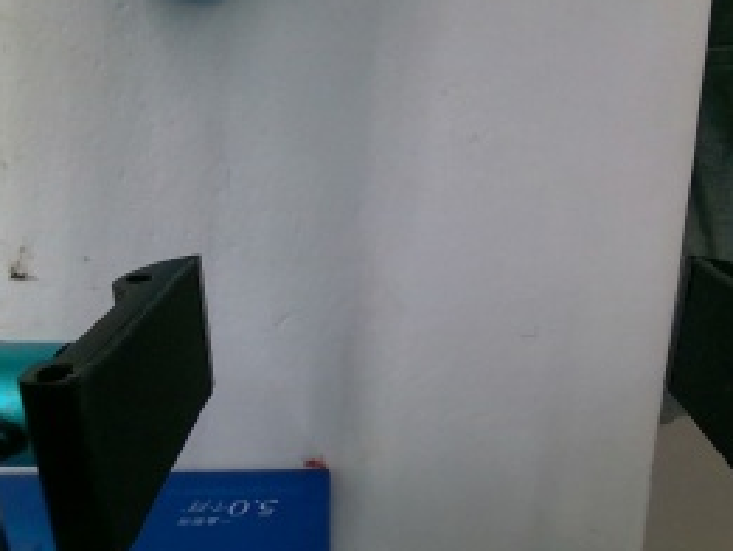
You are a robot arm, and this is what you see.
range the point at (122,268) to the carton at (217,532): 10.2 centimeters
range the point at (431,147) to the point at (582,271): 7.9 centimeters
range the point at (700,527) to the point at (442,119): 111.6 centimeters
